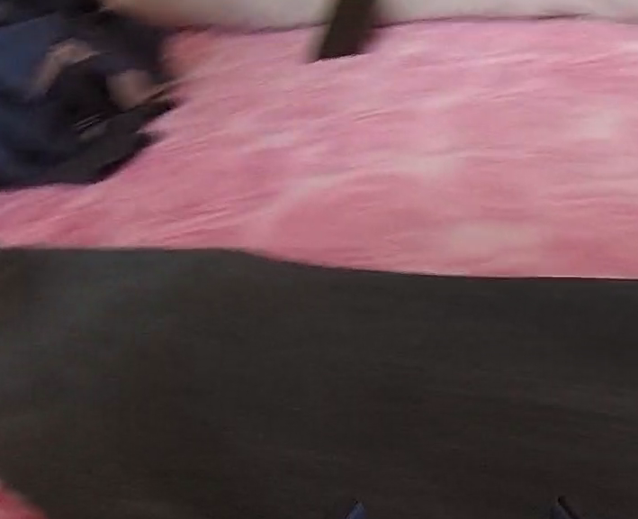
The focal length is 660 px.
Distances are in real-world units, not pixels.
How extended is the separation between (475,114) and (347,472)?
1.355 ft

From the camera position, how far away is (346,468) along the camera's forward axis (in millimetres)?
265

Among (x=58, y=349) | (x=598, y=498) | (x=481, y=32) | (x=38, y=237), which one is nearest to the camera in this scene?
(x=598, y=498)

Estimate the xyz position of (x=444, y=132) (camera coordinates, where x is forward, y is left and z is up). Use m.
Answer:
(0.574, -0.105, 0.111)

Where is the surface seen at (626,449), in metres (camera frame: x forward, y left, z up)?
(0.228, -0.114, -0.070)

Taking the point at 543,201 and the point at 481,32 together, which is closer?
the point at 543,201

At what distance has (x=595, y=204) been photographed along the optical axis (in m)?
0.429

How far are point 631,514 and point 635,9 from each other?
721mm

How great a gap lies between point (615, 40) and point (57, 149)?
2.066 ft

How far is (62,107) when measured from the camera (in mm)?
701

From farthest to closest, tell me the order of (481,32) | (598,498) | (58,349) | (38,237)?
(481,32), (38,237), (58,349), (598,498)

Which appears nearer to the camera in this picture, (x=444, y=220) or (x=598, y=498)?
(x=598, y=498)

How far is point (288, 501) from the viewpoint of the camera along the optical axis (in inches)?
10.21

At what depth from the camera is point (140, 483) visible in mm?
289

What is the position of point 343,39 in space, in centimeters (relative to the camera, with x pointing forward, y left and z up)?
(83.9, -2.3, 28.2)

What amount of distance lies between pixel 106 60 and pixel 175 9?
0.343 metres

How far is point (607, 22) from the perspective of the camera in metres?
0.755

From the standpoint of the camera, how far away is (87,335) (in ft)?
1.286

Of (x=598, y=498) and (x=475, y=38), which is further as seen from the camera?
(x=475, y=38)

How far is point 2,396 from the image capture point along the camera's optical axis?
37.3 centimetres

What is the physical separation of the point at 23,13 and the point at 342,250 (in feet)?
1.645

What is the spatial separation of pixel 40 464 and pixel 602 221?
362mm

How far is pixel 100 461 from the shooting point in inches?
12.16
